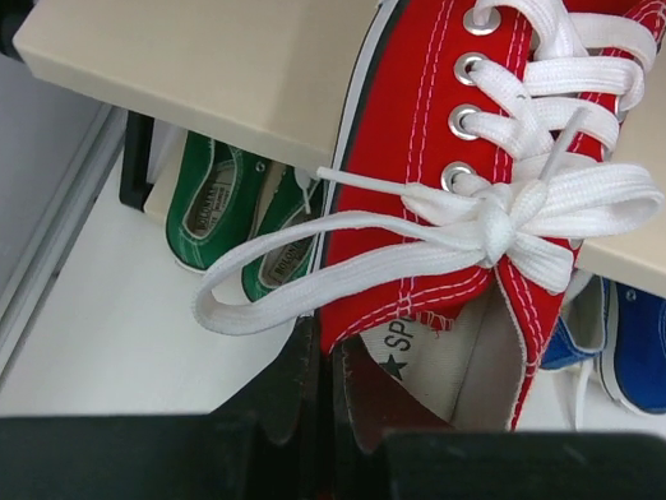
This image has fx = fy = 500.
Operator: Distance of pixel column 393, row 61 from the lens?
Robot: The camera is 13.0 cm from pixel column 393, row 61.
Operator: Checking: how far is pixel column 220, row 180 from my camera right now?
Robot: Its depth is about 36.8 cm.
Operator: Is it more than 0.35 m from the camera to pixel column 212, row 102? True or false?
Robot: False.
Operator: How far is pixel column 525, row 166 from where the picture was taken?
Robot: The depth is 12.0 cm.
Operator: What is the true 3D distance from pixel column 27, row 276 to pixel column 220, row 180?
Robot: About 21.0 cm.
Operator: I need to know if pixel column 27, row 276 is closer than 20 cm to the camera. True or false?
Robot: False.
